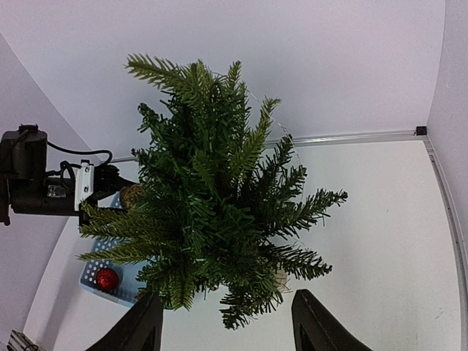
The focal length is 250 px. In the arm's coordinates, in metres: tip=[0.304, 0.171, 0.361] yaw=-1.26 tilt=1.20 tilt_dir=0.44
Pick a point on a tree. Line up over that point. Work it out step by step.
Tree: at (213, 198)
Going straight down, the gripper lands at: (298, 339)
Gap right in the picture ≈ -0.030 m
Gap up in the picture ≈ 0.099 m
Picture right, in the arm's axes = (cos(yaw), sin(yaw)) = (cos(-1.26), sin(-1.26)) = (0.306, -0.952)
Picture up, in the arm's axes = (-sin(yaw), cos(yaw)) = (0.952, 0.306)
Move = gap right × picture right + gap up × picture up = -0.030 × (0.306, -0.952) + 0.099 × (0.952, 0.306) = (0.085, 0.059) m
New position = tip + move = (0.304, 0.171) + (0.085, 0.059) = (0.389, 0.230) m
Distance to move = √(0.085² + 0.059²) = 0.103 m
Already lined up (within 0.02 m)? 0.103 ≥ 0.02, so no
